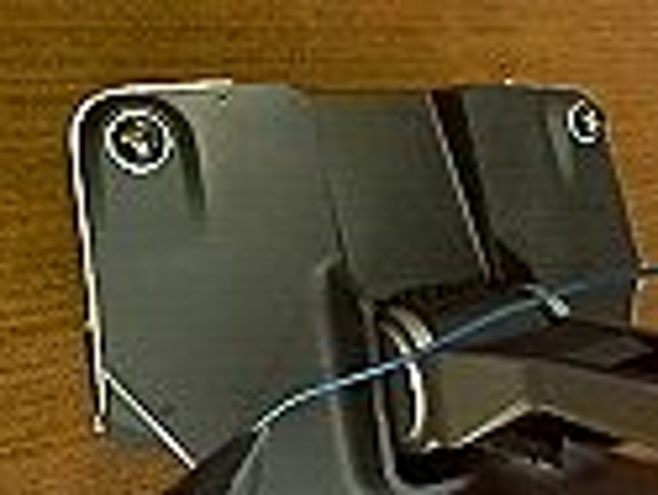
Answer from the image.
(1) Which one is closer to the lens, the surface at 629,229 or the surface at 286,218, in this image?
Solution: Going with the surface at 286,218.
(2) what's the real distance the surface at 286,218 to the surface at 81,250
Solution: roughly 18.5 centimetres
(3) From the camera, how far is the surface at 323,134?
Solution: About 54.3 centimetres.
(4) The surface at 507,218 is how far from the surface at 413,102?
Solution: Looks like 18.7 centimetres.
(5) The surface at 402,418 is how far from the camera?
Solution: It's about 40.9 centimetres away.
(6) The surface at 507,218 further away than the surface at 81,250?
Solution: Yes.
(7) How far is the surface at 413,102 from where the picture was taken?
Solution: Its depth is about 60.2 centimetres.
